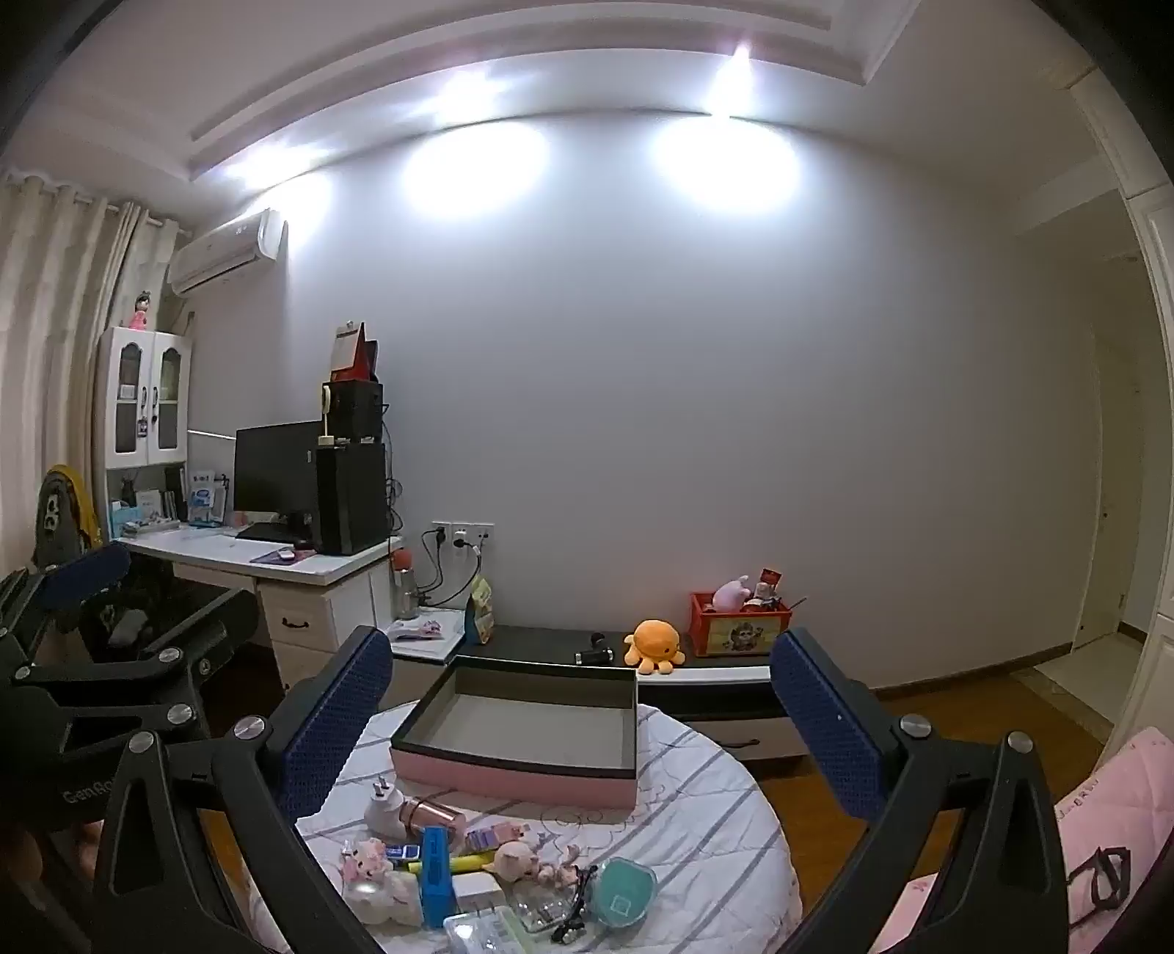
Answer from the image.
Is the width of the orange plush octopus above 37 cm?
No

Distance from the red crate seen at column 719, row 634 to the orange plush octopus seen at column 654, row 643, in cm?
24

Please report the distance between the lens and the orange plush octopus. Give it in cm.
131

